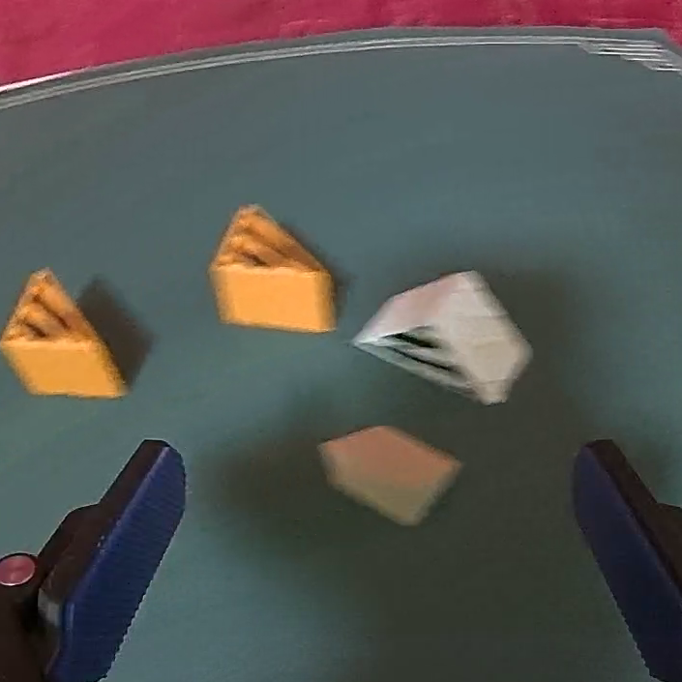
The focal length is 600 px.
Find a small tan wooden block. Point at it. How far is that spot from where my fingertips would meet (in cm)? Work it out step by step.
Where the fingertips would meet: at (380, 440), depth: about 13.1 cm
Small tan wooden block: at (380, 467), depth: about 18.9 cm
Forward = object depth - fingertip depth = 18.9 - 13.1 = 5.8 cm
Right of the fingertips: about 0.0 cm
Down from the fingertips: about 2.5 cm
Distance = sqrt(forward^2 + right^2 + down^2) = sqrt(5.8^2 + 0.0^2 + 2.5^2) = 6.3 cm
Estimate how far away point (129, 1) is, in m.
0.438
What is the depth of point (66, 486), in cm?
17.9
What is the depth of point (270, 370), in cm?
21.9
